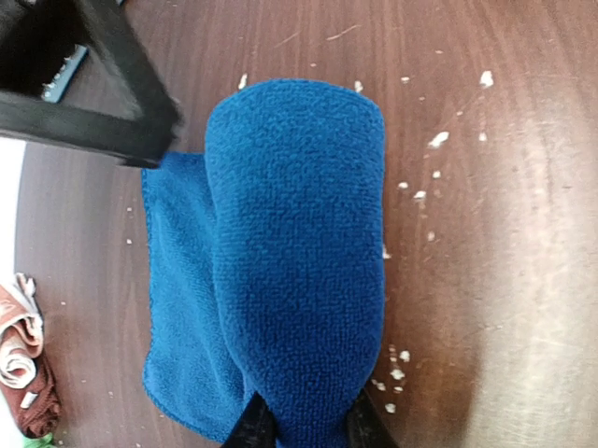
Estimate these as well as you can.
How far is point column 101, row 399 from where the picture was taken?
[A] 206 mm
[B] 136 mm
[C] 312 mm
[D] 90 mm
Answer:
A
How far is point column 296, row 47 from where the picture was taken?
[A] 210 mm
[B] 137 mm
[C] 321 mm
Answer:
B
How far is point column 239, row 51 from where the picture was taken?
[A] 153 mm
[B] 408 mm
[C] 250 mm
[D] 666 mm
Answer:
A
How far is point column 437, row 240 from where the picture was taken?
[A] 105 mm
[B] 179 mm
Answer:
A
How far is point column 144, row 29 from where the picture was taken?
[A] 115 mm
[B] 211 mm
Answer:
B
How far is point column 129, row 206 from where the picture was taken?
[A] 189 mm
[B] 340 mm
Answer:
A
